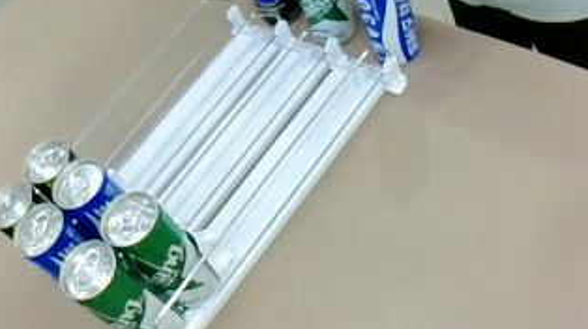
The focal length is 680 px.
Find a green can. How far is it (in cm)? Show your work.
Pixel: (161, 251)
Edges: (136, 271), (181, 229)
Size in pixels = √((181 − 136)² + (271 − 229)²) = 62 px
Real size ≈ 5.1 cm
Depth = focal length × real size / size in pixels = 680 × 5.1 / 62 = 55.9 cm
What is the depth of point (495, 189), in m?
0.600
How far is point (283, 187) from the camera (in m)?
0.672
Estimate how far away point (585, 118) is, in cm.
60.6
